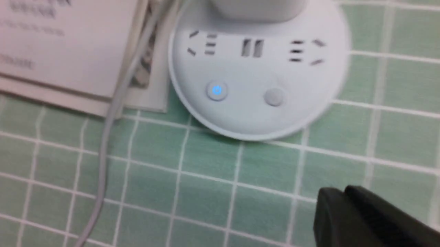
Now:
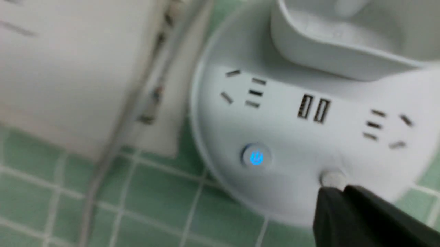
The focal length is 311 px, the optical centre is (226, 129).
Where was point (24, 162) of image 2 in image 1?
[56, 134]
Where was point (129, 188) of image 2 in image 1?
[134, 142]
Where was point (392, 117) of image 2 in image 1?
[308, 42]
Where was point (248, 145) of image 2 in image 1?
[210, 82]
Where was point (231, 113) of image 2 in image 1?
[195, 61]
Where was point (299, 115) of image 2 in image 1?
[243, 54]
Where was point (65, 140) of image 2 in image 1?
[84, 102]
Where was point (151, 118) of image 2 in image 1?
[145, 84]
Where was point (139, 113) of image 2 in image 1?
[132, 71]
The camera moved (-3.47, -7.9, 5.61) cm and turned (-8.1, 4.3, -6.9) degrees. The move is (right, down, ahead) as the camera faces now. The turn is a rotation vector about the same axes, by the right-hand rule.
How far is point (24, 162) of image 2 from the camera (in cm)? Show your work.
In image 1: (56, 134)
Lens distortion: small
With the camera's turn undone = (56, 134) rotated by (8.1, -4.3, 6.9) degrees = (25, 66)
Parallax in y = 66 - 162 = -96 px
Pixels from centre = 66 - 129 = -63 px
Depth = (focal length × move down - pixels from centre × move ahead) / parallax = (311 × (-7.9) - (-63) × 5.61) / (-96) = (-2456.9 - (-353.43)) / (-96) = -2103.47 / (-96) = 21.9 cm
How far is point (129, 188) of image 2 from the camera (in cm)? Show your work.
In image 1: (134, 142)
Lens distortion: small
With the camera's turn undone = (134, 142) rotated by (8.1, -4.3, 6.9) degrees = (109, 85)
Parallax in y = 85 - 188 = -103 px
Pixels from centre = 85 - 129 = -44 px
Depth = (focal length × move down - pixels from centre × move ahead) / parallax = (311 × (-7.9) - (-44) × 5.61) / (-103) = (-2456.9 - (-246.84)) / (-103) = -2210.06 / (-103) = 21.5 cm
